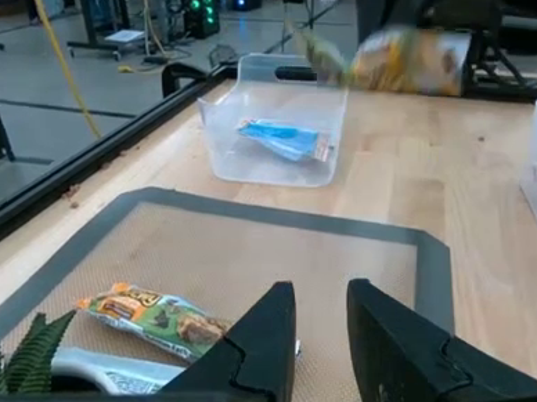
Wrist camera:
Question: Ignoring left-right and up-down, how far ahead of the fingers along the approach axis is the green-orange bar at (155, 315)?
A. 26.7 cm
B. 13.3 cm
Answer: B

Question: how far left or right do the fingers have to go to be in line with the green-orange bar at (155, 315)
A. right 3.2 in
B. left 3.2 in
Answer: B

